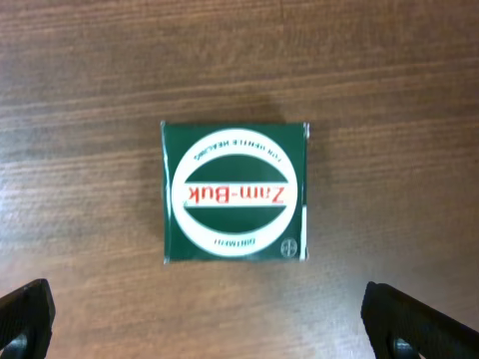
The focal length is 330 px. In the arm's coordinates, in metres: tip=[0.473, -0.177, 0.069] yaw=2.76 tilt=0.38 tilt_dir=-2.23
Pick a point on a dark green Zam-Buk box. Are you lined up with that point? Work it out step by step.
Dark green Zam-Buk box: pixel (234, 195)
Going straight down, the gripper lands at: (204, 249)
Offset right in the image ~ 0.013 m
Offset up in the image ~ 0.024 m
Image right, in the arm's axes = (cos(yaw), sin(yaw)) = (cos(2.76), sin(2.76)) = (-0.928, 0.372)
Image up, in the arm's axes = (-sin(yaw), cos(yaw)) = (-0.372, -0.928)
Move = offset right * image right + offset up * image up = 0.013 * (-0.928, 0.372) + 0.024 * (-0.372, -0.928) = (-0.021, -0.017) m
Goal = tip + move = (0.473, -0.177) + (-0.021, -0.017) = (0.452, -0.194) m
Distance to move = sqrt((-0.021)**2 + (-0.017)**2) = 0.027 m
Lined up (within 0.02 m)? 0.027 >= 0.02, so no
